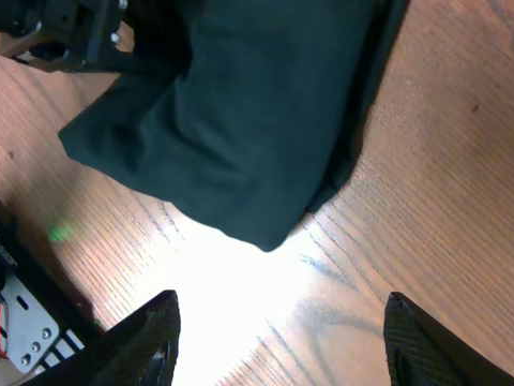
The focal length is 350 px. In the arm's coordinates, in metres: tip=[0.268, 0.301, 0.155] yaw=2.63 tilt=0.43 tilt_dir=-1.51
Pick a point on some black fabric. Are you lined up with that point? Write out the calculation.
Black fabric: pixel (225, 137)
Going straight down, the gripper lands at: (338, 224)
Gap right in the picture ~ -0.079 m
Gap up in the picture ~ 0.062 m
Picture right, in the arm's axes = (cos(yaw), sin(yaw)) = (cos(2.63), sin(2.63)) = (-0.872, 0.490)
Picture up, in the arm's axes = (-sin(yaw), cos(yaw)) = (-0.490, -0.872)
Move = gap right * picture right + gap up * picture up = -0.079 * (-0.872, 0.490) + 0.062 * (-0.490, -0.872) = (0.039, -0.093) m
Target = tip + move = (0.268, 0.301) + (0.039, -0.093) = (0.307, 0.208) m
Distance to move = sqrt(0.039**2 + (-0.093)**2) = 0.101 m
Lined up (within 0.02 m)? 0.101 >= 0.02, so no
